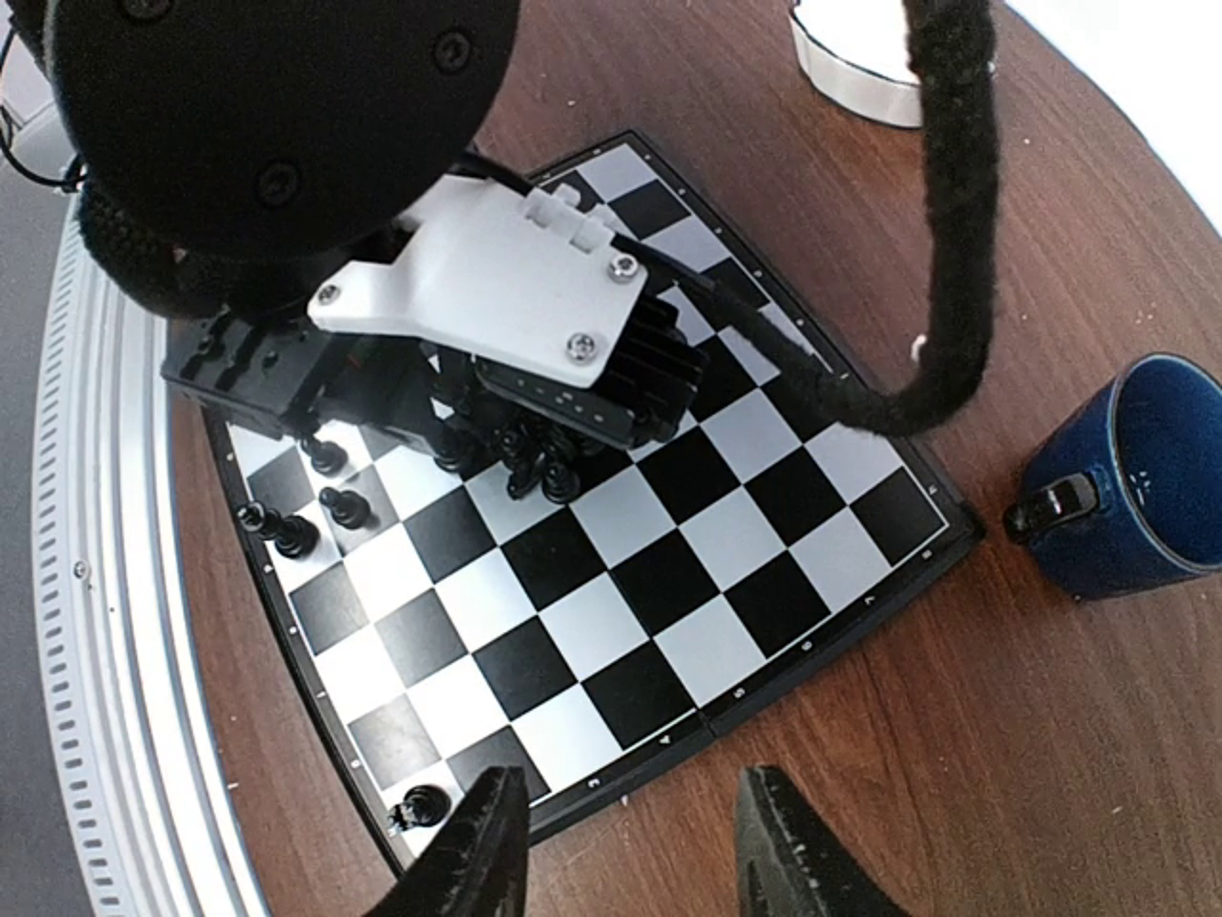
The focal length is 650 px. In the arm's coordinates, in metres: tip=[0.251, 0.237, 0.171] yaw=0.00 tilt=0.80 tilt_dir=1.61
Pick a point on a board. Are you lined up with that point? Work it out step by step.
Board: pixel (579, 644)
Where the gripper would land if lowered vertically: (649, 746)
Gap right in the picture ≈ -0.026 m
Gap up in the picture ≈ 0.039 m
Picture right, in the arm's axes = (cos(yaw), sin(yaw)) = (cos(0.00), sin(0.00)) = (1.000, 0.000)
Picture up, in the arm's axes = (-sin(yaw), cos(yaw)) = (0.000, 1.000)
Move = gap right × picture right + gap up × picture up = -0.026 × (1.000, 0.000) + 0.039 × (0.000, 1.000) = (-0.026, 0.039) m
Goal = tip + move = (0.251, 0.237) + (-0.026, 0.039) = (0.225, 0.276) m
Distance to move = √((-0.026)² + 0.039²) = 0.047 m
Lined up (within 0.02 m)? 0.047 ≥ 0.02, so no
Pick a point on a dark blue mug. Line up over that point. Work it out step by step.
Dark blue mug: pixel (1117, 511)
Where the gripper would land if lowered vertically: (649, 746)
Gap right in the picture ≈ 0.169 m
Gap up in the picture ≈ 0.063 m
Picture right, in the arm's axes = (cos(yaw), sin(yaw)) = (cos(0.00), sin(0.00)) = (1.000, 0.000)
Picture up, in the arm's axes = (-sin(yaw), cos(yaw)) = (0.000, 1.000)
Move = gap right × picture right + gap up × picture up = 0.169 × (1.000, 0.000) + 0.063 × (0.000, 1.000) = (0.169, 0.063) m
Goal = tip + move = (0.251, 0.237) + (0.169, 0.063) = (0.420, 0.300) m
Distance to move = √(0.169² + 0.063²) = 0.180 m
Lined up before moving (within 0.02 m)? 0.180 ≥ 0.02, so no
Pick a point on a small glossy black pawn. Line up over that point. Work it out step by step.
Small glossy black pawn: pixel (346, 505)
Where the gripper would land if lowered vertically: (649, 746)
Gap right in the picture ≈ -0.125 m
Gap up in the picture ≈ 0.094 m
Picture right, in the arm's axes = (cos(yaw), sin(yaw)) = (cos(0.00), sin(0.00)) = (1.000, 0.000)
Picture up, in the arm's axes = (-sin(yaw), cos(yaw)) = (0.000, 1.000)
Move = gap right × picture right + gap up × picture up = -0.125 × (1.000, 0.000) + 0.094 × (0.000, 1.000) = (-0.125, 0.094) m
Goal = tip + move = (0.251, 0.237) + (-0.125, 0.094) = (0.126, 0.331) m
Distance to move = √((-0.125)² + 0.094²) = 0.156 m
Lined up before moving (within 0.02 m)? 0.156 ≥ 0.02, so no
